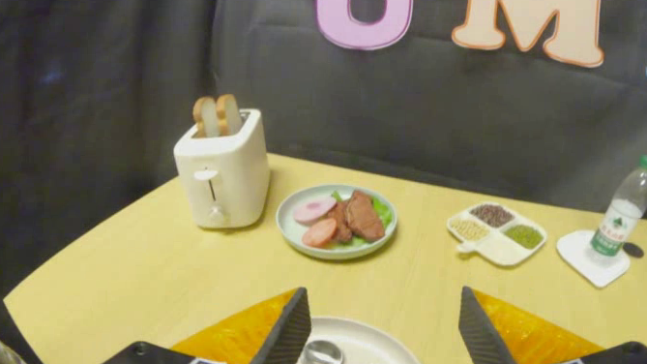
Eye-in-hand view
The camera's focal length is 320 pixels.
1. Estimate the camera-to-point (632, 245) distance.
39.2 centimetres
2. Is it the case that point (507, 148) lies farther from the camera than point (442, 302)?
Yes
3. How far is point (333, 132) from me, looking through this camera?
85.7 centimetres
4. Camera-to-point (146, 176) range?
95.7 centimetres
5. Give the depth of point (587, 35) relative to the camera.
43.6 centimetres
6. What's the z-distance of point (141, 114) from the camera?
86.8 centimetres
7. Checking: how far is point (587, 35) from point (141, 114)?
122.7 centimetres
